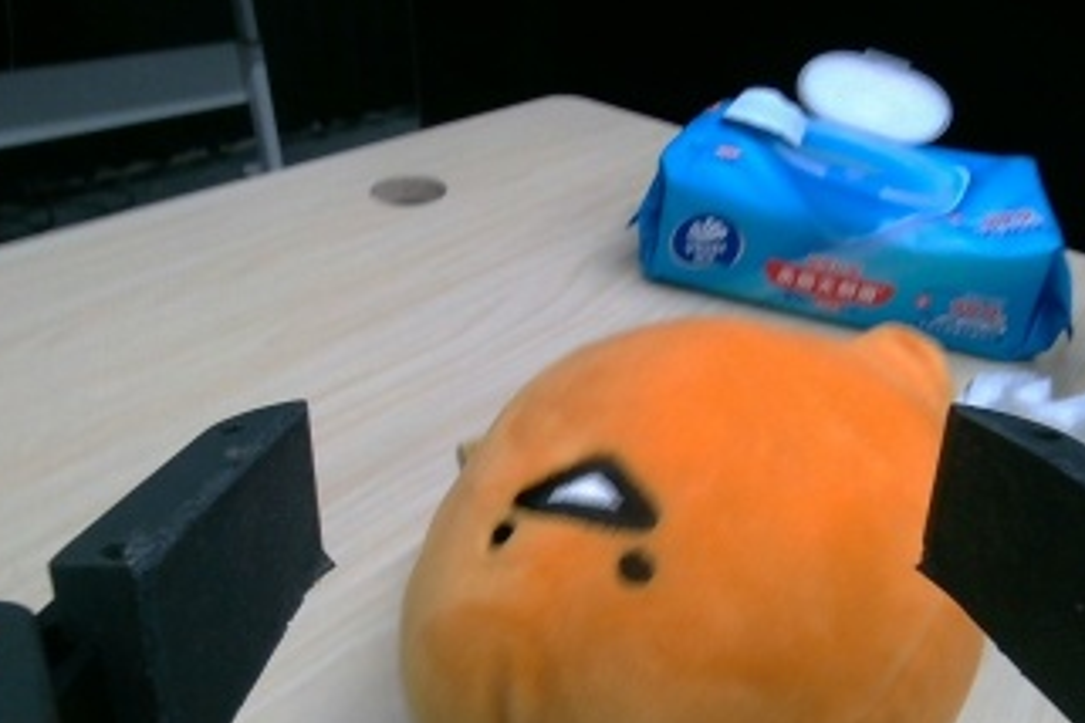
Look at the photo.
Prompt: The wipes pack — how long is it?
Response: 18.8 cm

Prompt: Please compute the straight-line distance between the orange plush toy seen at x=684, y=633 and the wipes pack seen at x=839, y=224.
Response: 27.9 cm

